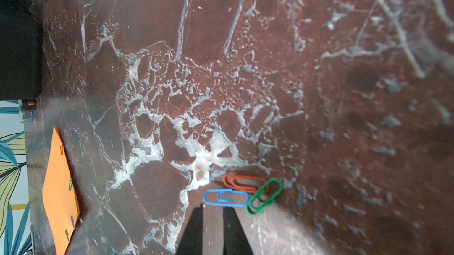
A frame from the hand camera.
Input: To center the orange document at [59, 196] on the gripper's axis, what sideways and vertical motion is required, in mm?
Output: left by 265 millimeters; down by 201 millimeters
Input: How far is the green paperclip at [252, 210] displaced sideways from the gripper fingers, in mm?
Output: right by 22 millimeters
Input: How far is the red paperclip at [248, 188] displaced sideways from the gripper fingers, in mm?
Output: right by 20 millimeters
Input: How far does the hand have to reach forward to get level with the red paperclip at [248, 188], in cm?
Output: ~1.6 centimeters
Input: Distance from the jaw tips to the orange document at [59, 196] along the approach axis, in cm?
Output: ~17.9 centimeters
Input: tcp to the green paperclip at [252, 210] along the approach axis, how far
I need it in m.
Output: ~0.011 meters
